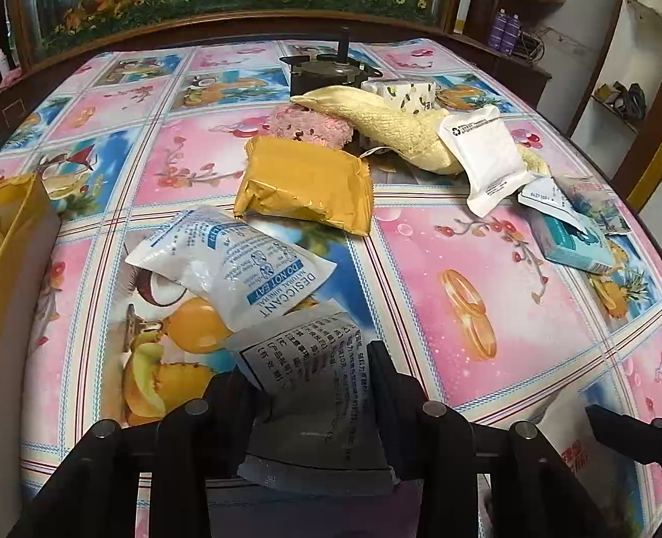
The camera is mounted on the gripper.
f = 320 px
(1) Tell me the distance between the point at (166, 149) and the mustard pouch near (307, 187).
Solution: Around 0.137 metres, point to point.
(2) What's the z-distance of the pink cloth near (307, 125) from the camera?
Solution: Roughly 0.185 metres.
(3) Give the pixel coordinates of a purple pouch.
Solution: I don't see any purple pouch in this image.
(4) Point to a floral pack, then give the depth in m.
Solution: (408, 91), 0.199 metres
(5) is the yellow towel further away than 0.1 metres from cam
Answer yes or no.
Solution: yes
